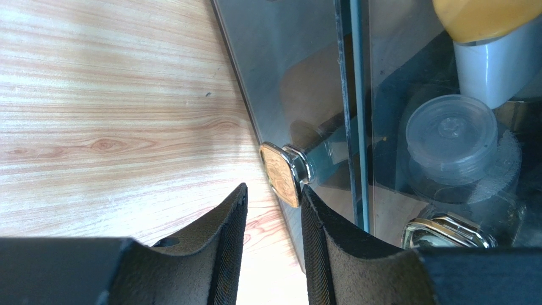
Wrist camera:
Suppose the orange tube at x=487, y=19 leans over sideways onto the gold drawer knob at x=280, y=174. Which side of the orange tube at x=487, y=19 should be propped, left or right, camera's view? Left
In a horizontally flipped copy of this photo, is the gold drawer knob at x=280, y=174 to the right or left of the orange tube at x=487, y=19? Right
